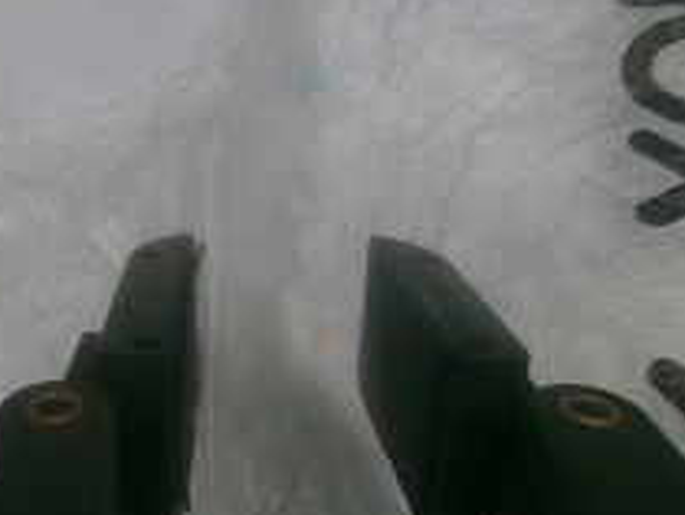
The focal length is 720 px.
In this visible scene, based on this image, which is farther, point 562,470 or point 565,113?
point 565,113

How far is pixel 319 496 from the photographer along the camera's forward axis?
110 mm

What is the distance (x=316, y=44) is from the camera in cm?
16.0

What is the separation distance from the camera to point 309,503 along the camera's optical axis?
0.357ft

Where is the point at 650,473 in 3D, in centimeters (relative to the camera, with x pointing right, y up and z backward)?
(2.6, -1.9, -6.6)

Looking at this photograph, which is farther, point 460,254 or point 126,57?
point 126,57

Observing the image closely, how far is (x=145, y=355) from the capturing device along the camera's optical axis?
0.238 ft

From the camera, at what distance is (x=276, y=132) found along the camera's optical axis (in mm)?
147

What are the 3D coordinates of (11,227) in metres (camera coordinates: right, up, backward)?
(-0.065, 0.006, -0.132)

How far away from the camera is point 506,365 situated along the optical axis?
0.076m

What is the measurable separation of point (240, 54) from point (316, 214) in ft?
0.152

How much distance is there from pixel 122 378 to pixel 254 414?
46 mm

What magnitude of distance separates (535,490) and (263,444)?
0.056 metres

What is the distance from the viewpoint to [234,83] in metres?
0.154

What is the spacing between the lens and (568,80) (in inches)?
6.19

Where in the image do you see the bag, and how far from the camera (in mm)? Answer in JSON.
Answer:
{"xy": [263, 80], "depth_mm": 154}

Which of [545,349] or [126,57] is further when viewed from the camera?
[126,57]
